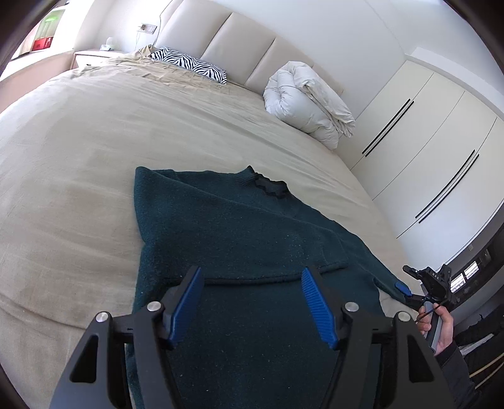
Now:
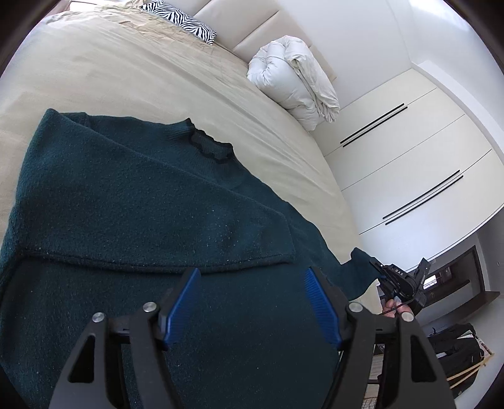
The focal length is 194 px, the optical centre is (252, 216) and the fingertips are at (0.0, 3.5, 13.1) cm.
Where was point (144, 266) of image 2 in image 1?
[257, 279]
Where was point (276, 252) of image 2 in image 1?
[335, 260]
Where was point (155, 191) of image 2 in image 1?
[248, 226]
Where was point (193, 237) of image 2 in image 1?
[281, 256]
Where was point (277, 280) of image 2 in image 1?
[340, 282]
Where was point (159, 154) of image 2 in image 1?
[239, 198]
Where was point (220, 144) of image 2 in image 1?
[275, 183]
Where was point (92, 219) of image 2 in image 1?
[213, 251]
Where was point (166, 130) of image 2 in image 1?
[237, 178]
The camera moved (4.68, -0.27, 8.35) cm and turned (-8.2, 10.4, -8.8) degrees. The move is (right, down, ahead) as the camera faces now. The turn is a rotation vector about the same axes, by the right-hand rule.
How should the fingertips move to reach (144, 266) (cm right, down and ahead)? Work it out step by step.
Match in image 1: (257, 279)
Lens distortion: too large to triangulate
Depth ≈ 13.8 cm
Right of the camera ≈ -8.9 cm
Down from the camera ≈ 4.1 cm
From the fingertips = (right, down, depth) - fingertips = (-8.9, 4.1, 13.8) - (0.0, 3.5, 13.1) = (-8.9, 0.6, 0.7) cm
Between the fingers? no
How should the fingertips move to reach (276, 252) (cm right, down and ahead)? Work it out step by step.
Match in image 1: (335, 260)
Lens distortion: too large to triangulate
Depth ≈ 29.7 cm
Right of the camera ≈ 3.8 cm
Down from the camera ≈ 5.6 cm
From the fingertips = (right, down, depth) - fingertips = (3.8, 5.6, 29.7) - (0.0, 3.5, 13.1) = (3.8, 2.1, 16.6) cm
Between the fingers? no
